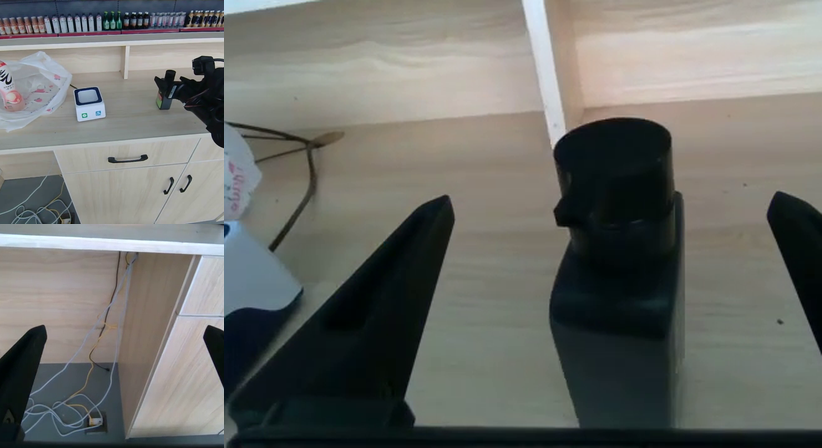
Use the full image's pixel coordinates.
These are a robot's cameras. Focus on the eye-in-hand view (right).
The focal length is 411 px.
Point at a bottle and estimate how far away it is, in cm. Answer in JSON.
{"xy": [615, 299], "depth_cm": 11.4}
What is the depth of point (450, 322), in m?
0.256
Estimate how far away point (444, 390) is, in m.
0.221
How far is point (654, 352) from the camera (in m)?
0.116
